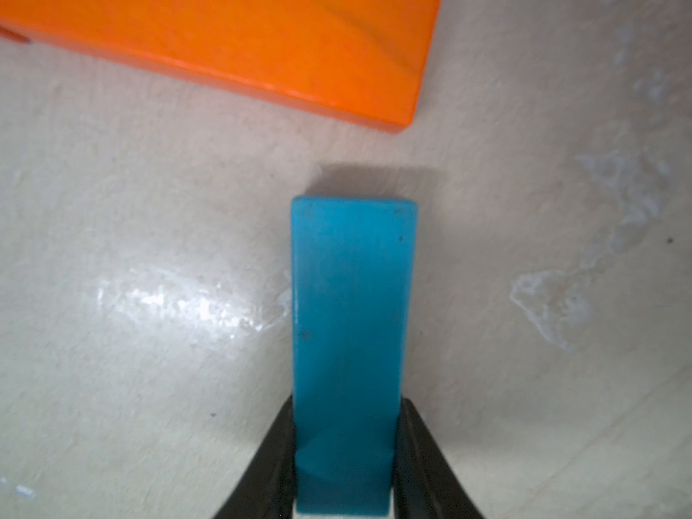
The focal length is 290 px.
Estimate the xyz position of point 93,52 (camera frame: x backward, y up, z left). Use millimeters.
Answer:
(-67, 44, 58)

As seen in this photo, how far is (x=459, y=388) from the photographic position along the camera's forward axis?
99mm

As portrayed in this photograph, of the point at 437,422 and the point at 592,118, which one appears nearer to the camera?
the point at 592,118

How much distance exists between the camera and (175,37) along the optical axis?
59 millimetres

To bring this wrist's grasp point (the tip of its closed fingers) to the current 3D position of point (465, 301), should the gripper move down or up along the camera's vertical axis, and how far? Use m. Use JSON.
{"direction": "up", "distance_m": 0.038}

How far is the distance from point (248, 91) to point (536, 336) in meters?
0.11

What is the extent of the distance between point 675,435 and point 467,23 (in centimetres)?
15.3

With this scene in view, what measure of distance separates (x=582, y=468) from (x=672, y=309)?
2.45 inches

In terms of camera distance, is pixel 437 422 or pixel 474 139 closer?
pixel 474 139

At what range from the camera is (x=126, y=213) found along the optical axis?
0.08 metres

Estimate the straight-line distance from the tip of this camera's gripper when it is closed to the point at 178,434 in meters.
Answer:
0.06

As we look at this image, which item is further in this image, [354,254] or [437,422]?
[437,422]

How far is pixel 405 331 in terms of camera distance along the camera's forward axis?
77 mm

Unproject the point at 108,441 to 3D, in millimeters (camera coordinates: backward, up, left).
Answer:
(-98, -57, 79)

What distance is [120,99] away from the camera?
0.07 meters

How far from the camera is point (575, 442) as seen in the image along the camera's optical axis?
107 millimetres

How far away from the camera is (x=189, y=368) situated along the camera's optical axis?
9.3cm

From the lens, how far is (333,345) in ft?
0.25

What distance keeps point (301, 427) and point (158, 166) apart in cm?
7.8

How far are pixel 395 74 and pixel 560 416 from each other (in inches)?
4.65

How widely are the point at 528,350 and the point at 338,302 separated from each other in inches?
2.69

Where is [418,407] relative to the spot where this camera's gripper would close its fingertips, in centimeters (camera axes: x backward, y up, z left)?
(-0.4, 0.3, -2.4)

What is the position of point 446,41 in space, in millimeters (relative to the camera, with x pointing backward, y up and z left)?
(-74, 52, -26)

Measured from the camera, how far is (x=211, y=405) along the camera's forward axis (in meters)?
0.10

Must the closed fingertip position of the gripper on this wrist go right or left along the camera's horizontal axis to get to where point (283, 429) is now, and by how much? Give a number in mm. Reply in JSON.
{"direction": "left", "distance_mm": 18}
